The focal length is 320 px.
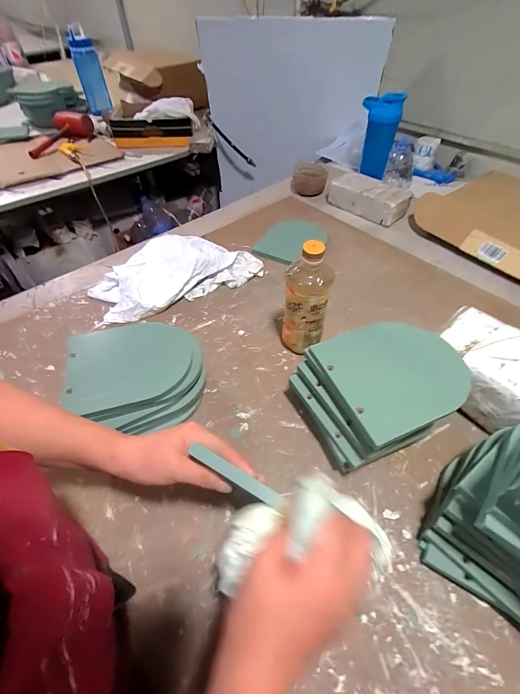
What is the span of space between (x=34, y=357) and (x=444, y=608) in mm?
692

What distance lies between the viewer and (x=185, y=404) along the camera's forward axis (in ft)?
1.520

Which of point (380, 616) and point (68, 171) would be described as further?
point (68, 171)

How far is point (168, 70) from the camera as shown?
1401 mm

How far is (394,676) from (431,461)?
24.1cm

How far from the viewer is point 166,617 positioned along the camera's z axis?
33.3cm

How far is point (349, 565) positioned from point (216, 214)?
876 mm

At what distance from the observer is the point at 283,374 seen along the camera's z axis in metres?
0.541

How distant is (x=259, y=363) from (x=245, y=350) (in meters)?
0.041

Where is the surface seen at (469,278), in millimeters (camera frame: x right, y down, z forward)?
(486, -158, 730)

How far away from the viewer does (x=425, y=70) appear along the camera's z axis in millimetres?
928

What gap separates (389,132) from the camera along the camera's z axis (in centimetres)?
85.4

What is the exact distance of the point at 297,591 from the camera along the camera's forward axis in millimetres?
204

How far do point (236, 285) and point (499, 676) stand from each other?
0.653 metres

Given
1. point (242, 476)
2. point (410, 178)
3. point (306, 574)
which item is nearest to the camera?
point (306, 574)

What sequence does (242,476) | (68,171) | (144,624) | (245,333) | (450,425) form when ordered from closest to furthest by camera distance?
(242,476), (144,624), (450,425), (245,333), (68,171)

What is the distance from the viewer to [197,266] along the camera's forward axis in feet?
2.094

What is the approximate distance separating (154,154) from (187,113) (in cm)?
22.2

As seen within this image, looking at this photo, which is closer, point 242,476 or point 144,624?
point 242,476

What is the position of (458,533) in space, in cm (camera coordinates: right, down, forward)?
(20.7, 19.5, 32.9)

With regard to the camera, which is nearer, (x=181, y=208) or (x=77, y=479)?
(x=77, y=479)

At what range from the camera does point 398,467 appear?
440 mm

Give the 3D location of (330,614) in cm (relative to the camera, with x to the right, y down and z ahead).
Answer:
(4.5, 17.2, 20.3)
